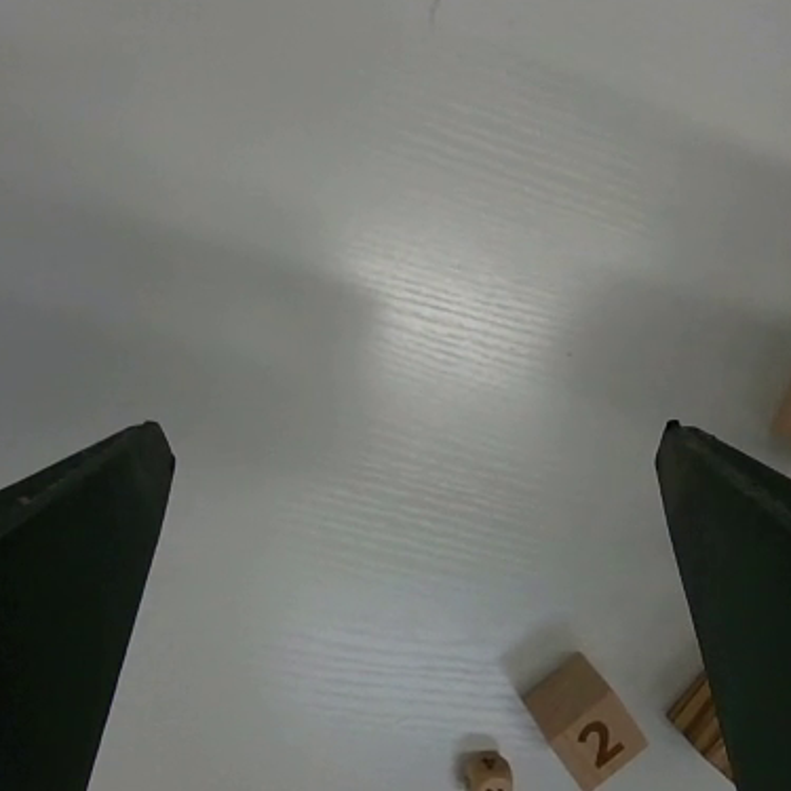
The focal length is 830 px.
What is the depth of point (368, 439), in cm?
29.4
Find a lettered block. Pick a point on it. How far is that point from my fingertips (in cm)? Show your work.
Where the fingertips would meet: pixel (409, 443), depth ≈ 14.9 cm
Lettered block: pixel (581, 718), depth ≈ 29.8 cm
Ahead = object depth − fingertip depth = 29.8 − 14.9 = 14.9 cm
Right of the fingertips ≈ 5.5 cm
Down from the fingertips ≈ 11.8 cm
Distance = √(ahead² + right² + down²) = √(14.9² + 5.5² + 11.8²) = 19.8 cm
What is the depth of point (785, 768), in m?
0.096
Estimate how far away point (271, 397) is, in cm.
28.4
